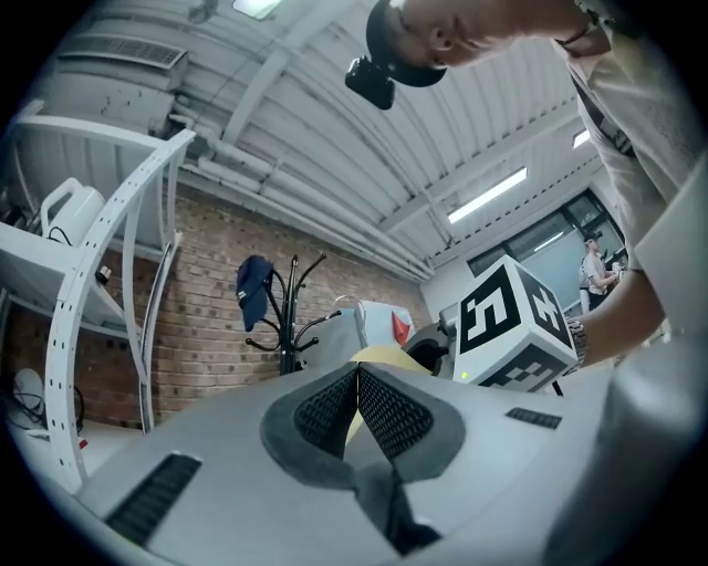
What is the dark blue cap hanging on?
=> A black coat stand
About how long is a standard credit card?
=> A standard credit card is about 8.6 centimetres long.
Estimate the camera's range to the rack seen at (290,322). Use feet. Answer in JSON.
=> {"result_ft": 1.8}
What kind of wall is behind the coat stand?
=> It is a brown brick wall.
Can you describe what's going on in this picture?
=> A wide fisheye view looks past a pair of dark gripper fingers into a room with a brick wall and a pale ceiling with beams. A person wearing a dark cap with a small device attached at the front leans in from the upper right, near a white cube with black square markers. White metal shelving stands on the left, and another person is visible in the background on the right.
